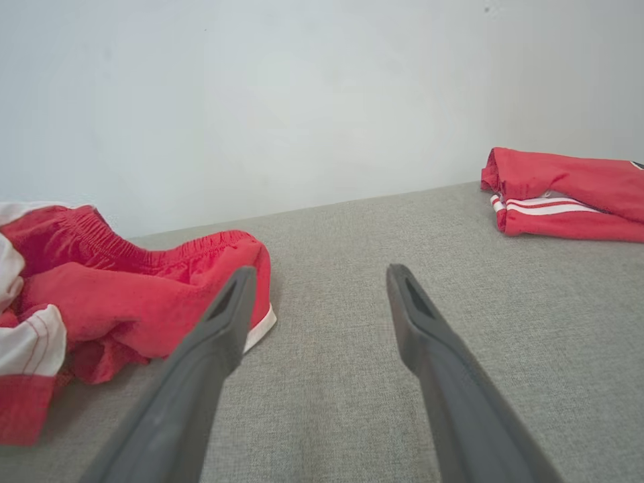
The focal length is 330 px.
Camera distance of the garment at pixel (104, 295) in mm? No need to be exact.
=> 200
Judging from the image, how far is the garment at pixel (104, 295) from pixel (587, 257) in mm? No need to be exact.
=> 346
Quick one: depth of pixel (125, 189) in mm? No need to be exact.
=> 626
